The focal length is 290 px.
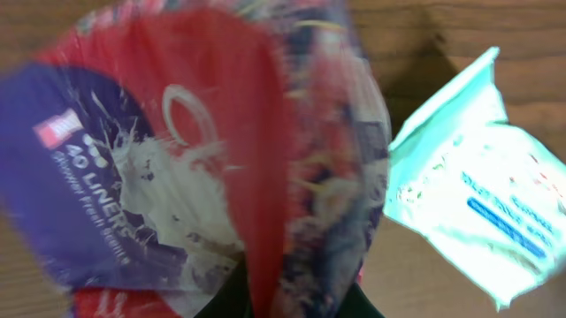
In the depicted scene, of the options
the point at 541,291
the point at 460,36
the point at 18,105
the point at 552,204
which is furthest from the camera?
the point at 541,291

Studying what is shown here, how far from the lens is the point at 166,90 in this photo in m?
0.11

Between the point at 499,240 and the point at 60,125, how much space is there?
19.5cm

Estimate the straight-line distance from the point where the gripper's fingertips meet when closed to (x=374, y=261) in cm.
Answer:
7.9

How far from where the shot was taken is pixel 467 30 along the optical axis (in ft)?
0.51

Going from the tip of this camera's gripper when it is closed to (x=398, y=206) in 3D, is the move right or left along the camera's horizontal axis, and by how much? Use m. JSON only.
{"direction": "right", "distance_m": 0.057}

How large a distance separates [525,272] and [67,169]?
20.4 centimetres

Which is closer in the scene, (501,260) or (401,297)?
(501,260)

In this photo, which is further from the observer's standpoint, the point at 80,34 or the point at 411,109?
the point at 411,109

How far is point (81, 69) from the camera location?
108 millimetres

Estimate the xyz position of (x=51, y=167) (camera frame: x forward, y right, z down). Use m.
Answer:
(0.107, -0.088, 0.003)

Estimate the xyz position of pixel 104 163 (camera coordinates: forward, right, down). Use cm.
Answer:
(10.9, -6.9, 0.2)

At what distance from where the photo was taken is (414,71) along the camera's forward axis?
0.15 m

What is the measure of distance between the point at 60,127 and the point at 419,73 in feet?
0.54

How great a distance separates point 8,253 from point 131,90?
8.9cm

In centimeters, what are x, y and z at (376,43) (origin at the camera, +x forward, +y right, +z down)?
(14.5, 4.6, -5.9)

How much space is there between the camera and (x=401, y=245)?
156 mm

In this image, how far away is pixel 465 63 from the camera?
15.5 cm

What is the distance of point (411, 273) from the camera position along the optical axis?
0.16 meters

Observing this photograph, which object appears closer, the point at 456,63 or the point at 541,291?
the point at 456,63

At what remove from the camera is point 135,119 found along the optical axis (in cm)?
11.1

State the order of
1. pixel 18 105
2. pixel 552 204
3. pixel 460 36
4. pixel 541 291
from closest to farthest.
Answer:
pixel 18 105
pixel 552 204
pixel 460 36
pixel 541 291

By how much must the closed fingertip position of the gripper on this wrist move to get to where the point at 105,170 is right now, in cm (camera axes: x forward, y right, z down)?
(1.4, -6.8, -2.9)

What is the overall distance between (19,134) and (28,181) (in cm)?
1.8

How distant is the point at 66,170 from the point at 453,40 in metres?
0.19

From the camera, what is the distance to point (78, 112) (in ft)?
0.35

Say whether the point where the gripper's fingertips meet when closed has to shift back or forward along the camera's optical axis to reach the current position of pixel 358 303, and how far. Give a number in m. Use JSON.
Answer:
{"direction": "back", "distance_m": 0.036}
